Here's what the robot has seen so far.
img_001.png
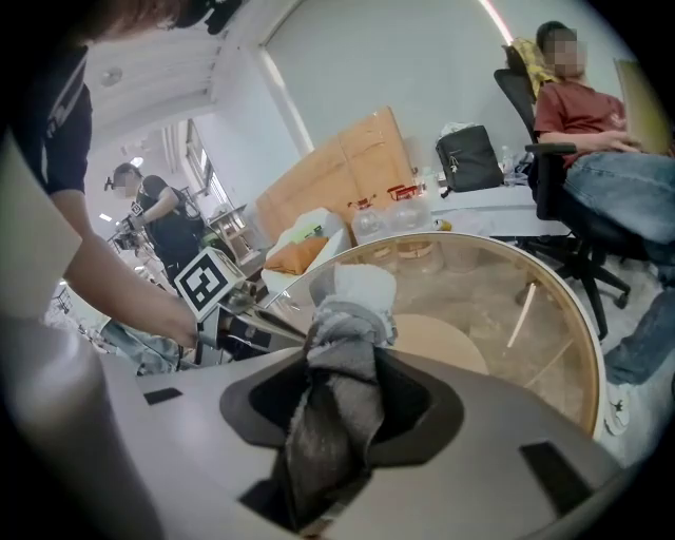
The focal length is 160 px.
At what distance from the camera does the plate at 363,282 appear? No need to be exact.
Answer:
117 millimetres
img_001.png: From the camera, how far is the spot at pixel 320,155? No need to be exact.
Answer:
1273 millimetres
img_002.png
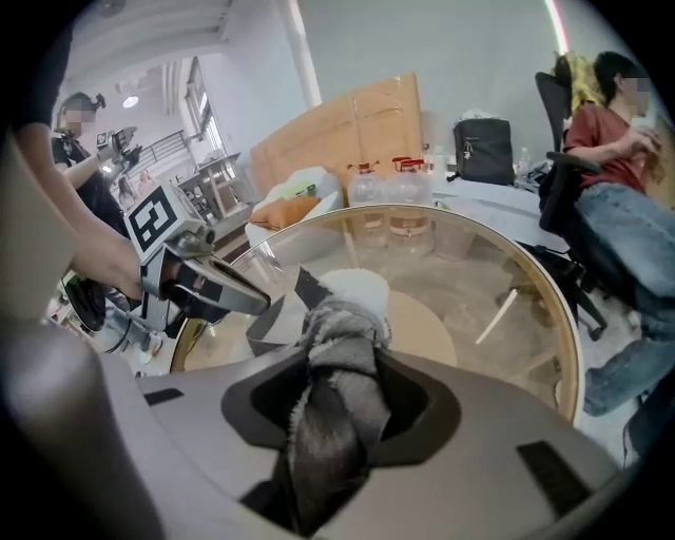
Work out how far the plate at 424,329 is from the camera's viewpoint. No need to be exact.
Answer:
391 millimetres
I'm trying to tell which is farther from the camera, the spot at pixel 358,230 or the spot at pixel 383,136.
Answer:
the spot at pixel 383,136
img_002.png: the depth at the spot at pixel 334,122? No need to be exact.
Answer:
1024 millimetres
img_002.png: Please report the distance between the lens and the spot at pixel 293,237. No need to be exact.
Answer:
463 millimetres
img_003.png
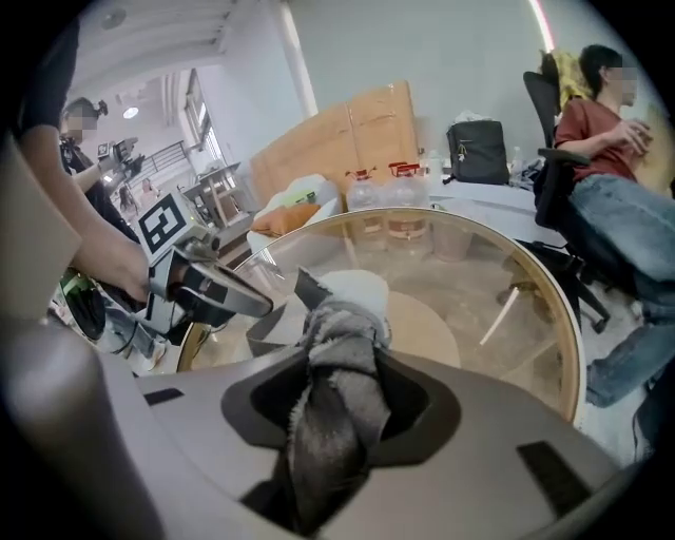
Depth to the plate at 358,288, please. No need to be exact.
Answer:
118 millimetres
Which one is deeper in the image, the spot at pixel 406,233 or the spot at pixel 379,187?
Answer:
the spot at pixel 379,187
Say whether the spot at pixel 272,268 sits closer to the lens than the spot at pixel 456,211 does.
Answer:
yep
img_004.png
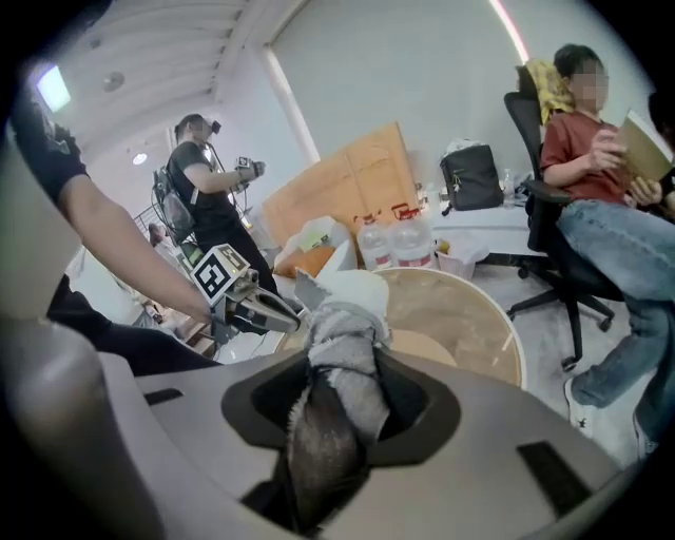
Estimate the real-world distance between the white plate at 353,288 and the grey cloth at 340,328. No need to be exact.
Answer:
31 millimetres
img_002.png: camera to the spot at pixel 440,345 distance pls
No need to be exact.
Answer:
346 millimetres
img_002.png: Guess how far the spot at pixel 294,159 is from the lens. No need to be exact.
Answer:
1471 millimetres
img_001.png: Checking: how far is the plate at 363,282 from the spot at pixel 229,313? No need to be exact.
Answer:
176 millimetres
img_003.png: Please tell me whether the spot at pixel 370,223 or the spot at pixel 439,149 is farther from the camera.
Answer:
the spot at pixel 439,149
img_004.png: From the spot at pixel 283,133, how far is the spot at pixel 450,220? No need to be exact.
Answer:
2030 millimetres
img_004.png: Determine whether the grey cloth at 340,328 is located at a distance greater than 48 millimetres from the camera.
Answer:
yep
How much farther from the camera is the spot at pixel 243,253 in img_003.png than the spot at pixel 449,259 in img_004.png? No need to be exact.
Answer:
750 millimetres
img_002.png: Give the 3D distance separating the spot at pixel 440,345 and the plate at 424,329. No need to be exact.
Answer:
60 millimetres
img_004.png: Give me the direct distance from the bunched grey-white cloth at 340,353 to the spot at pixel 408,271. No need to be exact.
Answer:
517 millimetres
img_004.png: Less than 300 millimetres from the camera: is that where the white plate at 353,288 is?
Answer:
yep
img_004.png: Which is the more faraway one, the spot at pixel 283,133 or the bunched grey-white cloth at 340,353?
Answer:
the spot at pixel 283,133
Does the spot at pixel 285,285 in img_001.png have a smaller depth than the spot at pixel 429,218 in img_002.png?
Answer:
nope
